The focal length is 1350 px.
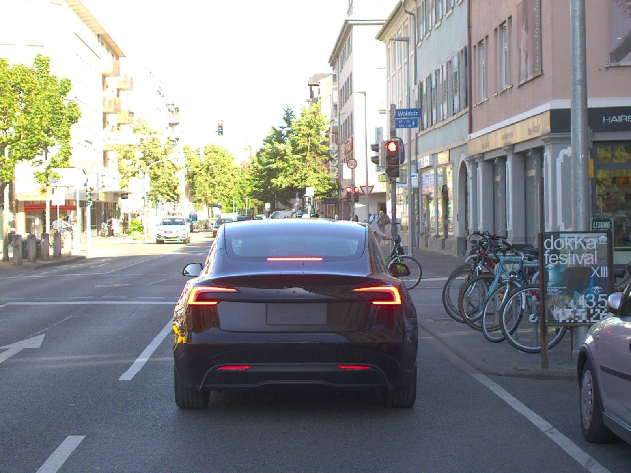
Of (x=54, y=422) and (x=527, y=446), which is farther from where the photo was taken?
(x=54, y=422)

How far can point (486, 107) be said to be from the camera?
43139 mm

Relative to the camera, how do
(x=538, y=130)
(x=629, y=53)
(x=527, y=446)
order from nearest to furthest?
(x=527, y=446)
(x=629, y=53)
(x=538, y=130)

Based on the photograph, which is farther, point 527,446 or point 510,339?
point 510,339

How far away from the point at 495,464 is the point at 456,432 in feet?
3.26

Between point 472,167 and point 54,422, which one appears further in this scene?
point 472,167

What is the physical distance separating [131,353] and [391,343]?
5684 millimetres

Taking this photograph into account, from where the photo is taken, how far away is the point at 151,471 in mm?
7967

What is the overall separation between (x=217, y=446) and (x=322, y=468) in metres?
0.94

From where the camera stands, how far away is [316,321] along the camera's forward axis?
31.1ft

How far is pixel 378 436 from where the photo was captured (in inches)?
362

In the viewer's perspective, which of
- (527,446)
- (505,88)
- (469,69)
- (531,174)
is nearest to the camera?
(527,446)

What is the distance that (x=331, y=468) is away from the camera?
26.5 ft

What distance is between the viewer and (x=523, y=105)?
3666 cm

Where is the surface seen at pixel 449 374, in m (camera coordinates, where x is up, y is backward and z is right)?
(-1.28, -12.65, 1.26)

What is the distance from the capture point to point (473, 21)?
1800 inches

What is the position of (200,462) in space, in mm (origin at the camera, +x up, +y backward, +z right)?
(-1387, -8338, -708)

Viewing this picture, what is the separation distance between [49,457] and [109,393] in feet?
9.62

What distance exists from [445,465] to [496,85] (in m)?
34.5

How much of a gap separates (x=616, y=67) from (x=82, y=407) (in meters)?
22.8

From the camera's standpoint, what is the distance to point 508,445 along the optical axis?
347 inches

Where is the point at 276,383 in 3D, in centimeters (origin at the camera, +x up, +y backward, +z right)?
(-103, -949, -27)

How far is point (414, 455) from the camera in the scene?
858cm
